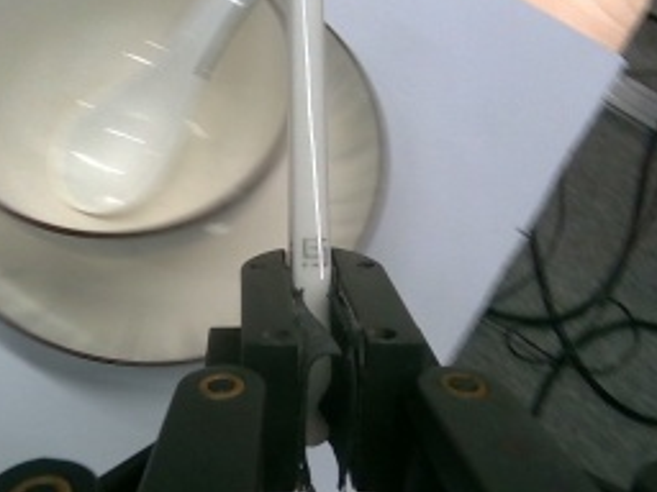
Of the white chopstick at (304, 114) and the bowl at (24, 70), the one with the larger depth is the bowl.
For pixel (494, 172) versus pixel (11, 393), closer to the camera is pixel (11, 393).
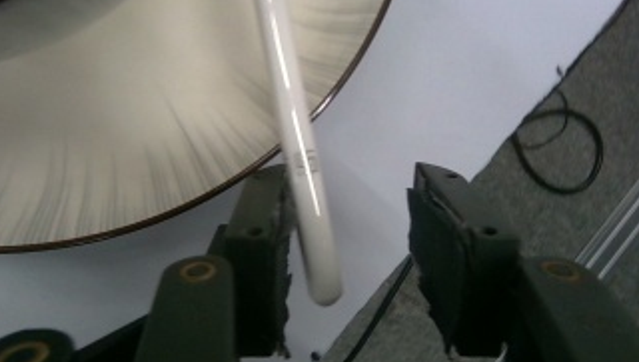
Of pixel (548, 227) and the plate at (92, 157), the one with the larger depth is pixel (548, 227).
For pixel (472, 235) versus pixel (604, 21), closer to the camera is pixel (472, 235).
